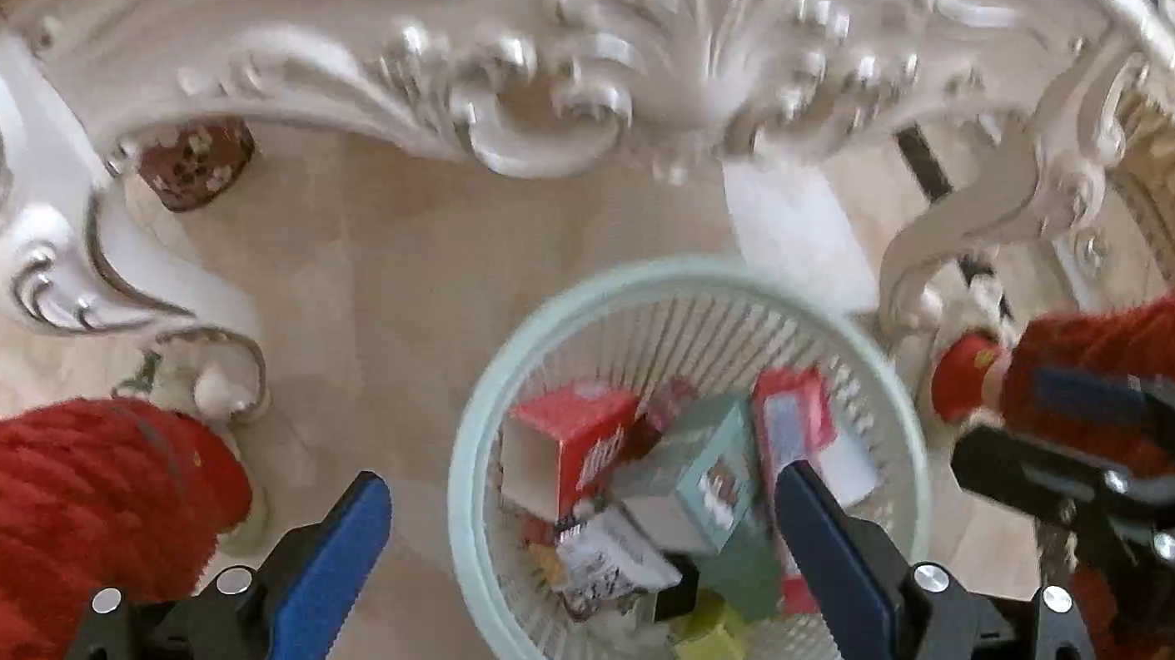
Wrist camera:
- the teal box seen at (694,486) breadth: 3.1 inches
- the teal box seen at (694,486) distance to camera: 9.4 inches
